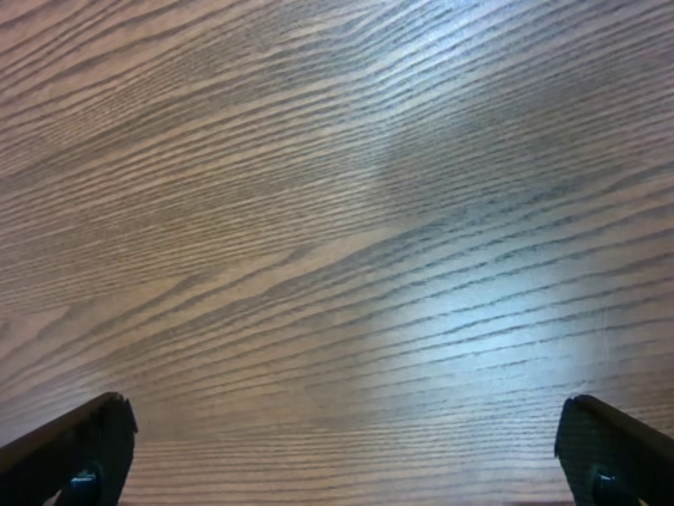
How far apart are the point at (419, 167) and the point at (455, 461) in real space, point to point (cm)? 17.4
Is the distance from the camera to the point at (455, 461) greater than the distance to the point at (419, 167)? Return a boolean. True
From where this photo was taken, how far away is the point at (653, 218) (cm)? 18.3
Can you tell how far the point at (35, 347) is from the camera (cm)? 34.0
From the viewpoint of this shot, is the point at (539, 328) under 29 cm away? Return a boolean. True
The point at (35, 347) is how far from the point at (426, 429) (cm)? 28.8
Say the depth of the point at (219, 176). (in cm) 23.6
